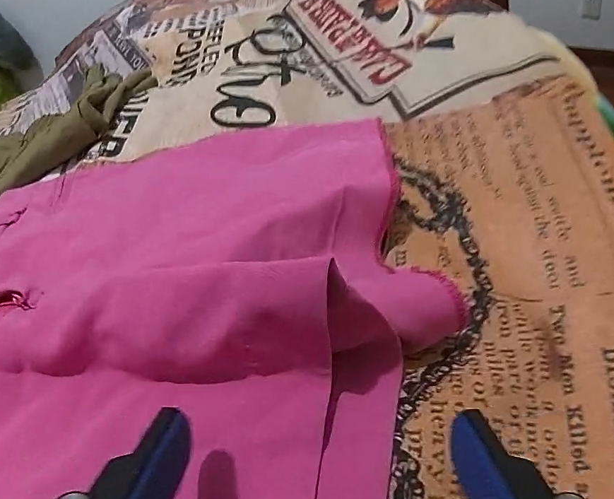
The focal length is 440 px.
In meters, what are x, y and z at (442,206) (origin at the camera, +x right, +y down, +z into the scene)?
(0.075, -0.025, 0.235)

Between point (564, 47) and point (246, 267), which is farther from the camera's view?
point (564, 47)

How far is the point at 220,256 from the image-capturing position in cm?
18.5

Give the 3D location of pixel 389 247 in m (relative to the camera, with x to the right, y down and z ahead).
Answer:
(0.040, -0.002, 0.211)

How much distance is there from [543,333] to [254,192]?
0.535 ft

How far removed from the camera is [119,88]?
0.403 meters

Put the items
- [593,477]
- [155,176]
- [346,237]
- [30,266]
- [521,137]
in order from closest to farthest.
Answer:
[593,477], [346,237], [30,266], [521,137], [155,176]

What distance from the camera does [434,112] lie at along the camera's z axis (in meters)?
0.294

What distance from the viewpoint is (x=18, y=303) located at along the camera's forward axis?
0.584ft

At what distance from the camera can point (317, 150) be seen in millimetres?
272

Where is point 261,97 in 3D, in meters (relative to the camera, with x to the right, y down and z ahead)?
(-0.037, -0.125, 0.342)

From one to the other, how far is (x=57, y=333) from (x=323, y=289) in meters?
0.110

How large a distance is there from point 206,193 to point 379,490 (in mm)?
192

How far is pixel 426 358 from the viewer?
165 millimetres

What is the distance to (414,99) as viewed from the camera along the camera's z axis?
12.10 inches

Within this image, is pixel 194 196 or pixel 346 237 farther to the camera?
pixel 194 196

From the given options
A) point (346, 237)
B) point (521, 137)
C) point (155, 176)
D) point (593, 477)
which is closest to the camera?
point (593, 477)

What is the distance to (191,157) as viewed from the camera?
11.95 inches

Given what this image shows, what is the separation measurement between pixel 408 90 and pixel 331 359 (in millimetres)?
243

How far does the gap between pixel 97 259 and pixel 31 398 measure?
3.48 inches

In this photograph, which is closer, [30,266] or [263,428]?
[263,428]

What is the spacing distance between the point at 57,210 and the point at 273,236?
190mm

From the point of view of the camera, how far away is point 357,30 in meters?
0.416
